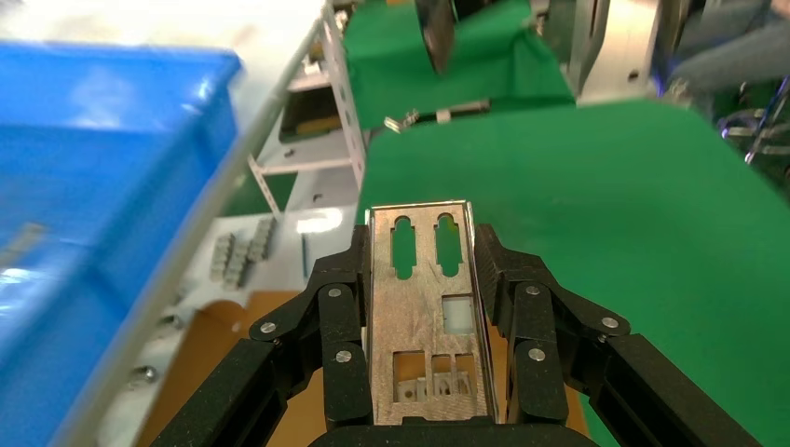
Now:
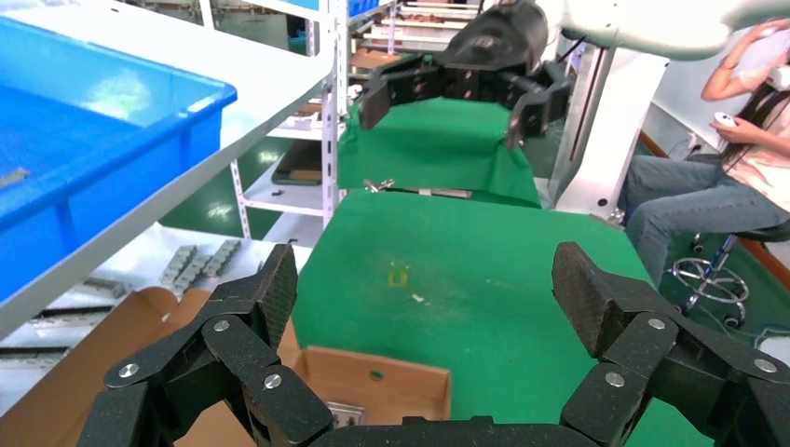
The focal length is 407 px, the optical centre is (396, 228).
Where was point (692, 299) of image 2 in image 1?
[748, 157]
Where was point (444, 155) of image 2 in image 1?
[458, 68]
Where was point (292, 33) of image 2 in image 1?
out of view
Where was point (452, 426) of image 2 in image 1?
on the gripper
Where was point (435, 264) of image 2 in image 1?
[493, 196]
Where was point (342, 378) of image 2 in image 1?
hidden
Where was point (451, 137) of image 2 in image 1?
[461, 45]
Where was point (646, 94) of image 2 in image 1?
out of view
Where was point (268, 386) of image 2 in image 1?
on the gripper
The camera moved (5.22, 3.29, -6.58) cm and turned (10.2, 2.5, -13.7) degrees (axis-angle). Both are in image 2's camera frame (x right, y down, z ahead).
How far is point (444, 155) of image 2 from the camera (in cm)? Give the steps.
Match in image 1: (458, 68)
Lens distortion: small
Without the rotation = (458, 68) rotated by (-10.2, -2.5, 13.7) degrees = (463, 163)
Parallax in x = 463 - 444 = 19 px
Pixels from centre = 463 - 396 = 67 px
Depth = (focal length * move right - pixels from centre * move ahead) / parallax = (407 * 5.22 - 67 * (-6.58)) / 19 = (2124.54 - (-440.86)) / 19 = 2565.4 / 19 = 135.0 cm
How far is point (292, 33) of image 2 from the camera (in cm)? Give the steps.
Match in image 1: out of view, so can't triangulate
Depth ~ 345.4 cm
